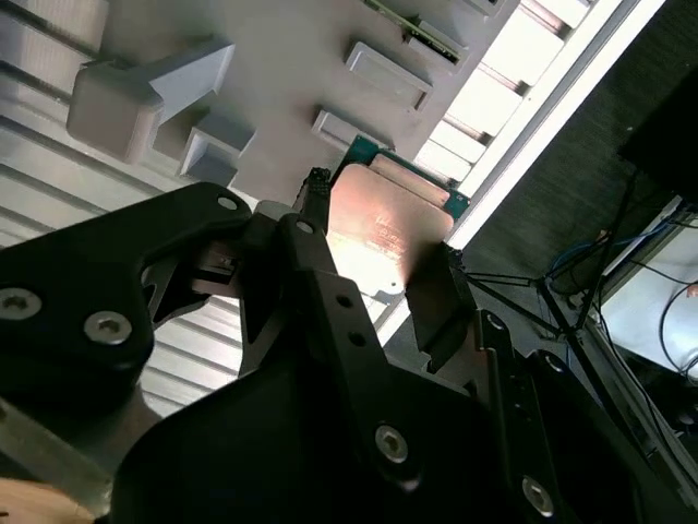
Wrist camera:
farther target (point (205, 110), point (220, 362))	Point (220, 362)
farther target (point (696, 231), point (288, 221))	Point (696, 231)
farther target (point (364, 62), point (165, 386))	Point (165, 386)
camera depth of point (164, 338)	0.426 meters
